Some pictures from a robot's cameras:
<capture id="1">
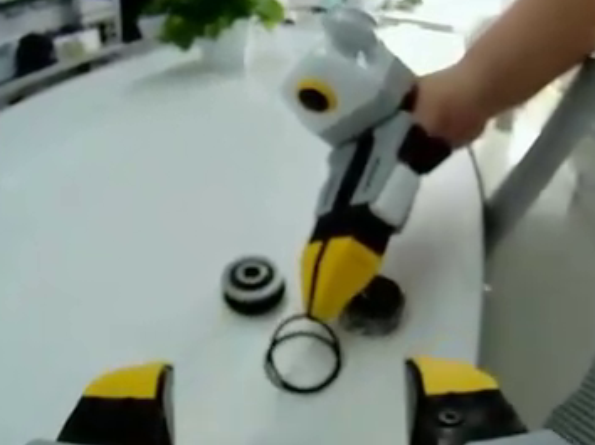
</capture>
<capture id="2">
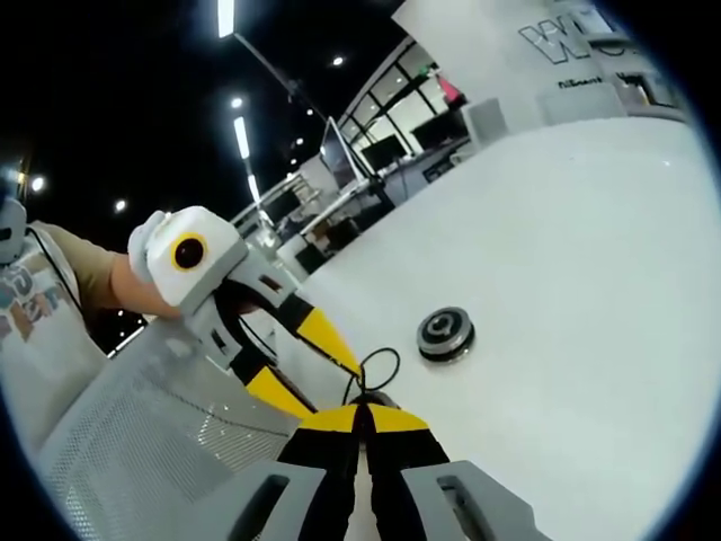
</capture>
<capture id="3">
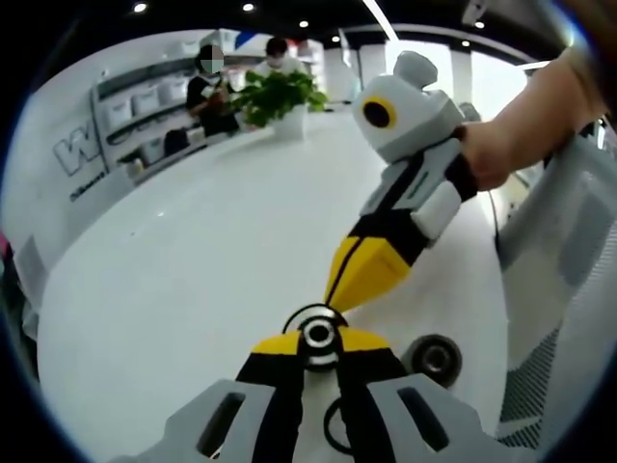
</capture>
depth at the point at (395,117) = 0.118 m
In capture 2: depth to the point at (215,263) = 0.149 m
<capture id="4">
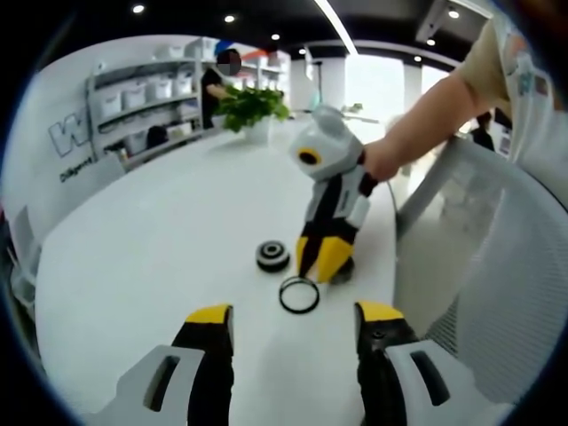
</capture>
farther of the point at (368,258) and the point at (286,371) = the point at (368,258)
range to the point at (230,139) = 1.008 m
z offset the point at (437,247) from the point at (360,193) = 1.058 m
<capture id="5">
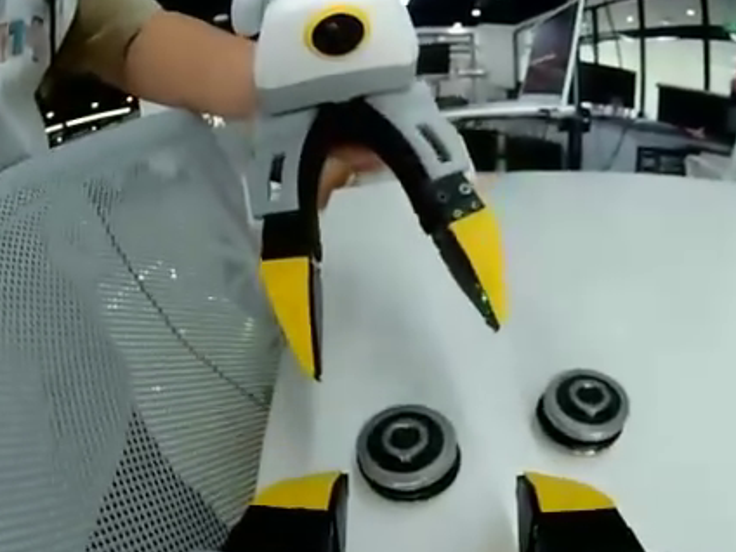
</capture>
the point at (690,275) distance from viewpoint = 0.235 m
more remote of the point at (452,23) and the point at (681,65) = the point at (452,23)
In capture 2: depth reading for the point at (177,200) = 2.531 m
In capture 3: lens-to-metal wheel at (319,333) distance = 0.124 m
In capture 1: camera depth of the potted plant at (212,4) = 0.708 m
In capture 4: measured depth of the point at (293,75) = 4.090 m
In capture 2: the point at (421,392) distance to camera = 0.147 m
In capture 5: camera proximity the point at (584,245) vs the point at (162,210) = the point at (162,210)
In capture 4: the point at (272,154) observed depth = 0.654 m
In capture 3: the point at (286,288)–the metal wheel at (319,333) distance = 0.064 m
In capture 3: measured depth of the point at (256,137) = 0.880 m
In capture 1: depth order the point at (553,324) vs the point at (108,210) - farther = the point at (553,324)
